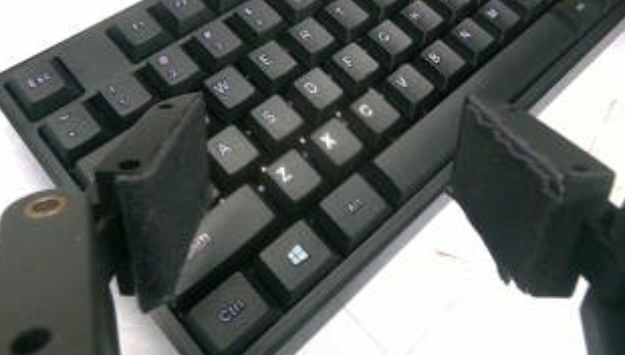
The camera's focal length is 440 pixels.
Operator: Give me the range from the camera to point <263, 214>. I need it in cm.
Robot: Maybe 13.1 cm.
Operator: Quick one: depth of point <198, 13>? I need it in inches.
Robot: About 6.3 in.
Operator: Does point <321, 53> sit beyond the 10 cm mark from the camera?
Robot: Yes.
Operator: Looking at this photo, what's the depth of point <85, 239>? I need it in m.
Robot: 0.067 m.
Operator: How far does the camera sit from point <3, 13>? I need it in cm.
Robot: Close to 17.4 cm.
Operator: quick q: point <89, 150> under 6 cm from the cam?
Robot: No.
